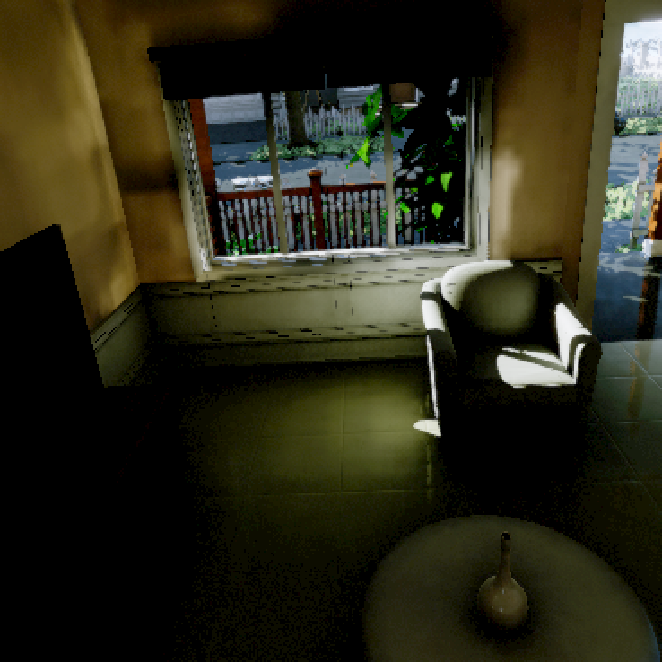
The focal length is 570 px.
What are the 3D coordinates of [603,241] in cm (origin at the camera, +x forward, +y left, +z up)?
(782, -378, 125)

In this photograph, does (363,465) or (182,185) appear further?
(182,185)

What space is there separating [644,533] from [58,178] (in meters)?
3.34

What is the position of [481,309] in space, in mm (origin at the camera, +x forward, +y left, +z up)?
(3261, -866, 126)

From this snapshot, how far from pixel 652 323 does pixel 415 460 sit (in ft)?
8.17

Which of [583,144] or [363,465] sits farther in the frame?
[583,144]

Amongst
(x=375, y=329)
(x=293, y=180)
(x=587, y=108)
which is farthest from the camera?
(x=293, y=180)

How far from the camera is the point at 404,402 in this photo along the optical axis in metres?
3.68

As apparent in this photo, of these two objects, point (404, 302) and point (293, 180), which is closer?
point (404, 302)

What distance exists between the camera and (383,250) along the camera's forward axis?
3.88 metres

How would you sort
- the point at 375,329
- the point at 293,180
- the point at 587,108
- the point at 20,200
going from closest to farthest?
the point at 20,200 → the point at 587,108 → the point at 375,329 → the point at 293,180

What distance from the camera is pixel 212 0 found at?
3.26 meters

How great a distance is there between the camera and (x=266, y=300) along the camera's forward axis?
4.03 m

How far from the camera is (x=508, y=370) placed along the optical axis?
9.80ft

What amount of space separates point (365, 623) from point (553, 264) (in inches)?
109

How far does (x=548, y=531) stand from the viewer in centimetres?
215

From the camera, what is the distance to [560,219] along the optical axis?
371 cm

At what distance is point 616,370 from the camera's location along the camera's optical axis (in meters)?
3.82

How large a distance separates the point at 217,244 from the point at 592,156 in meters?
3.59

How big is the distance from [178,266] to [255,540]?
2018 mm

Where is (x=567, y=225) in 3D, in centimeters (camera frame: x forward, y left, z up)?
(373, -156, 70)

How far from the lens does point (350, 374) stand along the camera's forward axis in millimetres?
4070

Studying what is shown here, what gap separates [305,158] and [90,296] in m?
15.6
